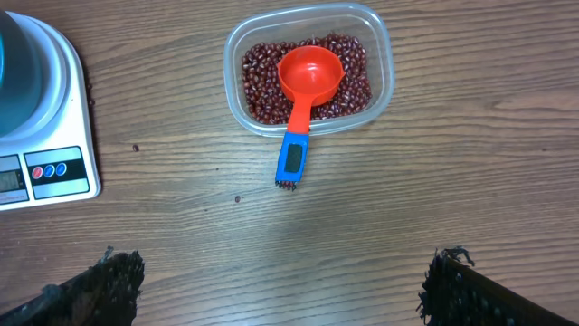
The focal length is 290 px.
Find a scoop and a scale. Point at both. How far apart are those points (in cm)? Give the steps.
Scoop: at (310, 71), depth ≈ 31.5 cm
Scale: at (49, 176), depth ≈ 34.0 cm
Gap across the image ≈ 32.3 cm
Depth gap = 34.0 − 31.5 = 2.5 cm
Distance = √(gap across the image² + depth gap²) = √(32.3² + 2.5²) = 32.4 cm
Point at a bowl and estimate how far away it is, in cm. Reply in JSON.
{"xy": [294, 23], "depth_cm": 28.9}
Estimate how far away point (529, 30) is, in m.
0.345
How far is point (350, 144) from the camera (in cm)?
34.9
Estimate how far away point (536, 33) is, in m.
0.345
